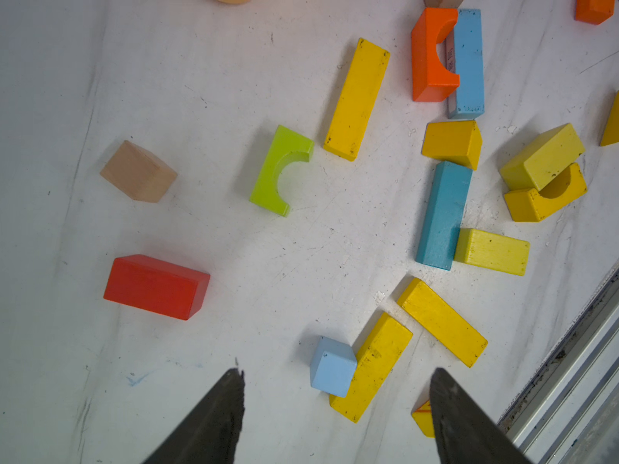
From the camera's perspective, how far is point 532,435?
0.835 feet

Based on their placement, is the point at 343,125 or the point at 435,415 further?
the point at 343,125

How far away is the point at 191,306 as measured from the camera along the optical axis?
202mm

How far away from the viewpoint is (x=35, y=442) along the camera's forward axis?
0.227 meters

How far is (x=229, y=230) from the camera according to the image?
0.754ft

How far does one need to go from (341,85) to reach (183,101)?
135 mm

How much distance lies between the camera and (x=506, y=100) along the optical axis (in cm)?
24.1

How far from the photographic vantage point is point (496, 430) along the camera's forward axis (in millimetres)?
63

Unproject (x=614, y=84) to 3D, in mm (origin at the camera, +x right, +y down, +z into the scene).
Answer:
(321, -145, 247)

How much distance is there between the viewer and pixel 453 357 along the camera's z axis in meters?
0.246

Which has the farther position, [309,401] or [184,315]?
[309,401]

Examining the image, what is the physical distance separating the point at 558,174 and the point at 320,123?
21.8cm

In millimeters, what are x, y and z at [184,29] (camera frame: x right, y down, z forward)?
(-101, -155, 222)

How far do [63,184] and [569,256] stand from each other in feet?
1.540

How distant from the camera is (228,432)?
8.5cm

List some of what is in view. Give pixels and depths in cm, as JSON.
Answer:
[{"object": "light blue cube", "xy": [333, 365], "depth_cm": 20.9}]

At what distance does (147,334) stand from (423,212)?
263 mm

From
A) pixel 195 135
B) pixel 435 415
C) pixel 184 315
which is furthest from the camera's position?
pixel 195 135
